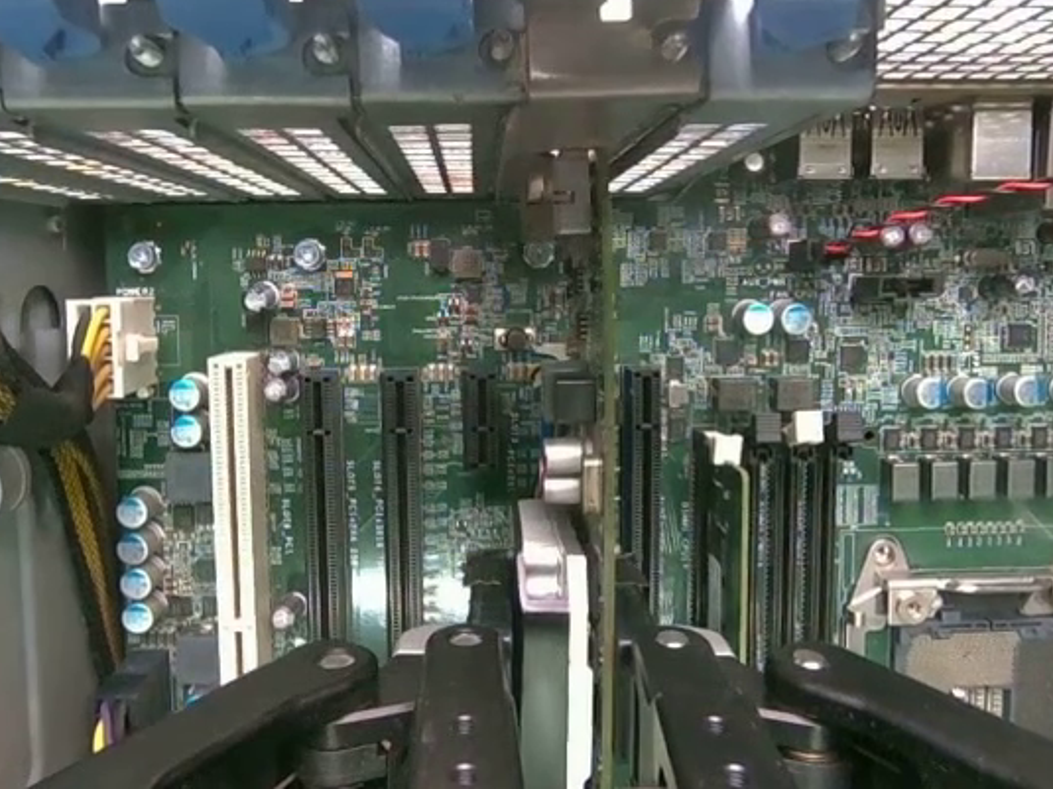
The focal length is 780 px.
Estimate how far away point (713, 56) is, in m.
0.09
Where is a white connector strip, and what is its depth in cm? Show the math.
Pixel: (237, 374)
Opposite edges: (216, 518), (267, 517)
Apparent size = √((267 - 216)² + (518 - 517)²) = 51 px
Real size ≈ 1.2 cm
Distance from the camera = focal length · real size / apparent size = 780 · 1.2 / 51 = 18.4 cm
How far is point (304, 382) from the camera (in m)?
0.20
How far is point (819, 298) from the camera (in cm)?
20.3
